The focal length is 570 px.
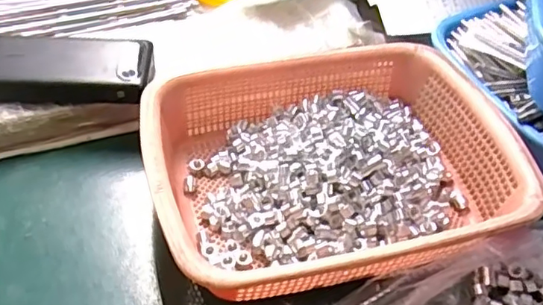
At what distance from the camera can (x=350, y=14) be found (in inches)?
24.69

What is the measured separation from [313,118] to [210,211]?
0.417 ft

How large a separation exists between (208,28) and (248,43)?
4.6 centimetres

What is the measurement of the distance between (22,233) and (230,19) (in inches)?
12.12

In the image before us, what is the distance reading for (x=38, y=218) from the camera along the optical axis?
0.47m

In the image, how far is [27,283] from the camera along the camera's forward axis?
431mm

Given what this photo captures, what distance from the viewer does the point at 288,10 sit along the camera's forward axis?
63.4 centimetres

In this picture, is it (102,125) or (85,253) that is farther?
(102,125)

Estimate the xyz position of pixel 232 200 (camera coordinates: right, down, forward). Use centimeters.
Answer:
(-3.3, 4.0, 47.1)

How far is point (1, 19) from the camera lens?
1.874 feet

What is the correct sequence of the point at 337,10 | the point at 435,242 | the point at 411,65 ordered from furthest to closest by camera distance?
1. the point at 337,10
2. the point at 411,65
3. the point at 435,242

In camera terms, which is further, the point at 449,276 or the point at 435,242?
the point at 449,276

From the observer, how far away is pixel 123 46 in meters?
0.52

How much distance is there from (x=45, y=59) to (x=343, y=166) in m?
0.28

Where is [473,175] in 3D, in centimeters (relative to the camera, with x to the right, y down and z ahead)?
(17.6, 2.0, 50.4)

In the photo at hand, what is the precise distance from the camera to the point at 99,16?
58.7 cm

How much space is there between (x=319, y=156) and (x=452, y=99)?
0.15m

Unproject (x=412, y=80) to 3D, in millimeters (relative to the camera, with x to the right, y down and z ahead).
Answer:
(137, -71, 557)

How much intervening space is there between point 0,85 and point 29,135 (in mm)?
50

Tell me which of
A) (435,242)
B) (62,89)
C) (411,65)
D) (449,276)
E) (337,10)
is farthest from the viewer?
(337,10)

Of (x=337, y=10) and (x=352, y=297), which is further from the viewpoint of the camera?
(x=337, y=10)

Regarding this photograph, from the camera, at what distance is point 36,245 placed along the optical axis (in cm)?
45.5

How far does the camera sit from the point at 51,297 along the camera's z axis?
0.43 metres
